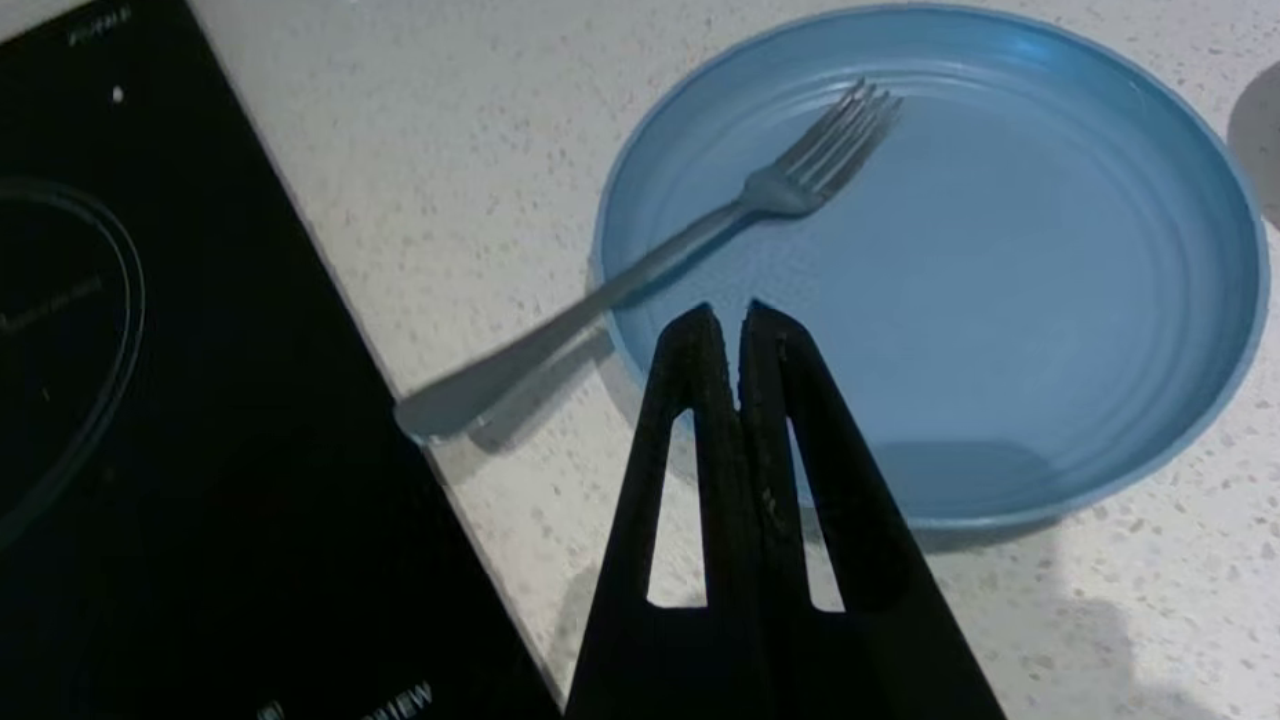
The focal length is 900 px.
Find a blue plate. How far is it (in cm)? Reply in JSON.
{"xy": [1002, 323], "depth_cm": 27.3}
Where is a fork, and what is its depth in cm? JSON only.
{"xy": [657, 269], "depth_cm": 28.8}
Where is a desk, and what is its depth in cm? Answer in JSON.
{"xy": [477, 48], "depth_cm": 36.5}
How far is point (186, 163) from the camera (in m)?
0.348
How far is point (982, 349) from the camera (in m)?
0.269
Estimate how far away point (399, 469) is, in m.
0.276
